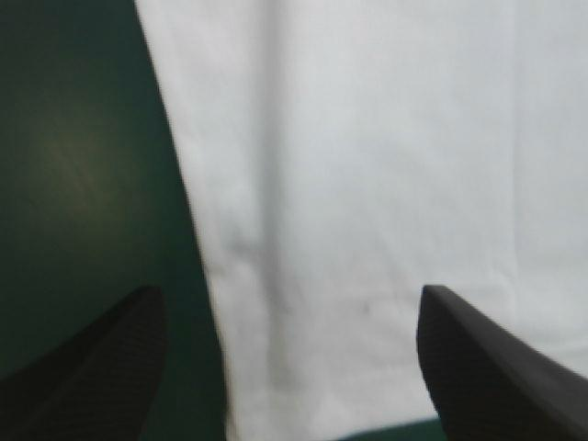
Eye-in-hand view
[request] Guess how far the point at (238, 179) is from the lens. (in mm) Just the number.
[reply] 163
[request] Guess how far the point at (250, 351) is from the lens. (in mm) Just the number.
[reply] 181
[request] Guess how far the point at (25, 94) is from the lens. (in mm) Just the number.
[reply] 150
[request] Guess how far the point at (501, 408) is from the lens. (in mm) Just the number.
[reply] 78
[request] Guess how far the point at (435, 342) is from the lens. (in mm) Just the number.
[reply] 108
